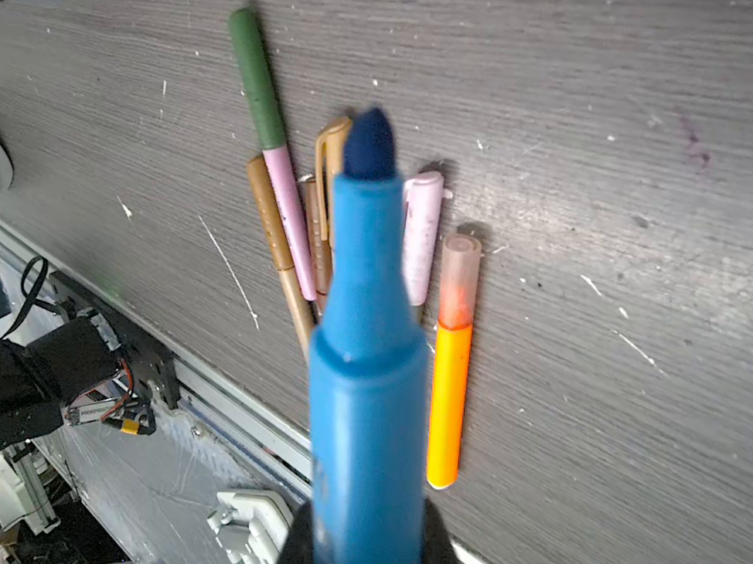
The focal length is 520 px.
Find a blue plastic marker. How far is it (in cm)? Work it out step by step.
Position in the image: (359, 537)
Edge pixels: (310, 399), (427, 399)
Span in the image = 427 - 310 = 117 px
Real span ≈ 1.4 cm
Depth = focal length · real span / span in the image = 520 · 1.4 / 117 = 6.2 cm
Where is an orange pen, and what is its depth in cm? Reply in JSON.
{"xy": [462, 247], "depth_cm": 20.2}
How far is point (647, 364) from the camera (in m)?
0.183
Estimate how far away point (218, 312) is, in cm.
36.5
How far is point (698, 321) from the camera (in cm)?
16.7
